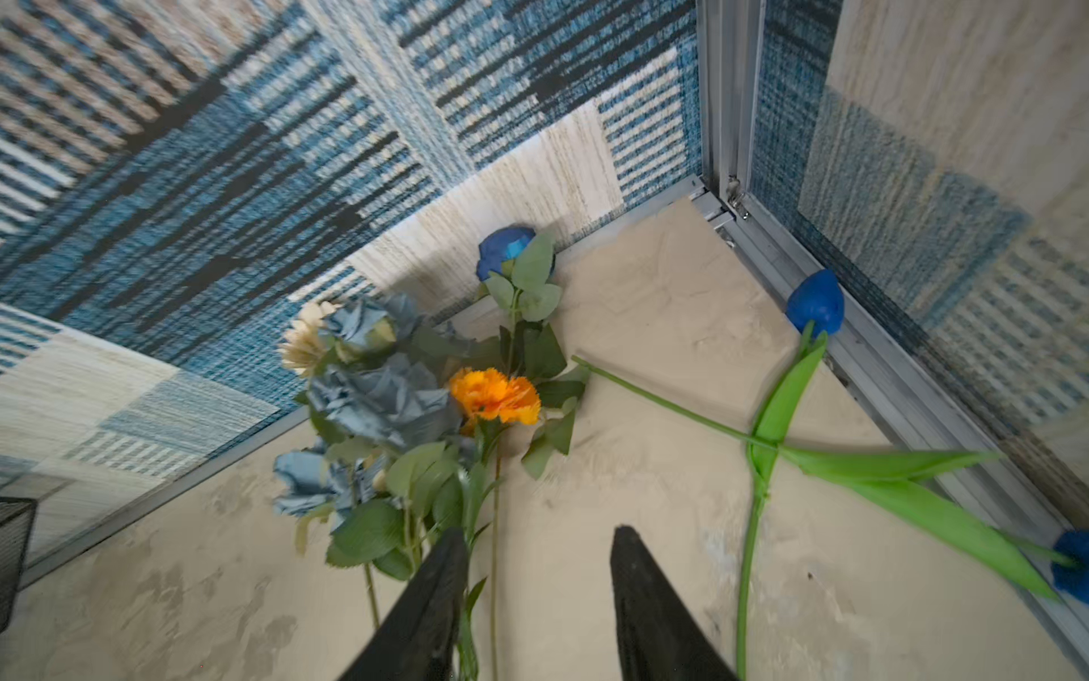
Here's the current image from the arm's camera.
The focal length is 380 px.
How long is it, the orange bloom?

2.5 inches

